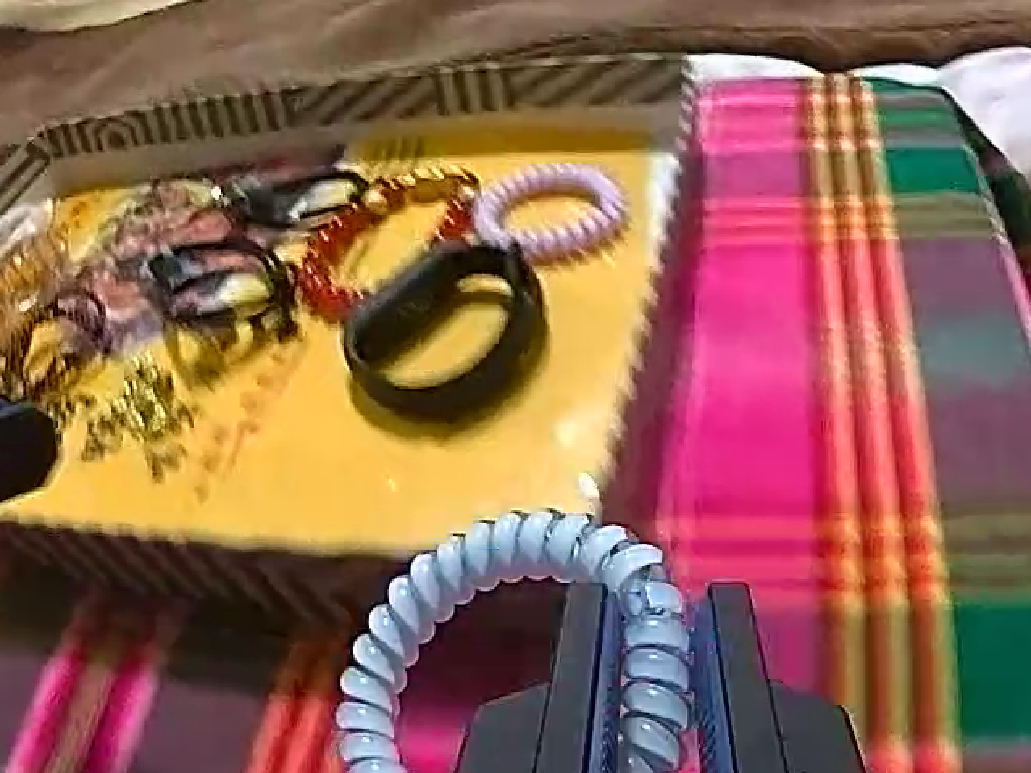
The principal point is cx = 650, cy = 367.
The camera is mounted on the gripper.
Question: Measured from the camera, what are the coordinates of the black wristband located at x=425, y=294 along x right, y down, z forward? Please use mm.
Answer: (-69, -24, 307)

